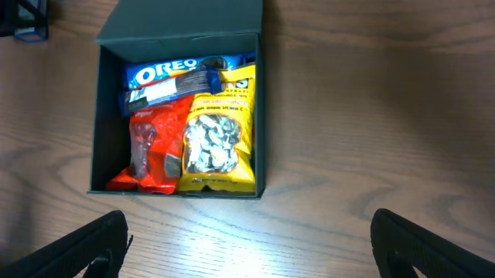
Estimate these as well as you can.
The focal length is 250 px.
Input: hmm, the yellow packet at (219, 128)... left of my hand or right?
Output: left
Input: Quick one: lateral offset from the jaws to the blue packet at (147, 72)?
Output: left 13.1 centimetres
Input: Robot, how far are your fingertips from the lid?
Output: approx. 30.0 centimetres
Input: How far ahead along the tool axis is the yellow packet at (219, 128) from the TCP?
Output: approx. 20.1 centimetres
